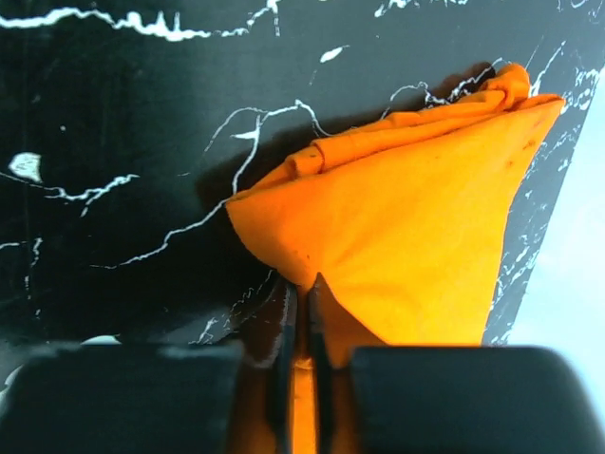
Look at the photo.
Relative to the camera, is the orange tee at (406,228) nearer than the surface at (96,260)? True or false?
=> false
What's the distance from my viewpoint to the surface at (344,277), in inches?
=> 5.9 inches
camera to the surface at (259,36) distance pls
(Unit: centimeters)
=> 10.7 centimeters
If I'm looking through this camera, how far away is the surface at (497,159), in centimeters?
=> 18.8 centimeters
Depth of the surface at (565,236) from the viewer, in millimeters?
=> 465 millimeters
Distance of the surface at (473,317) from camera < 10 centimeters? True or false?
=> false
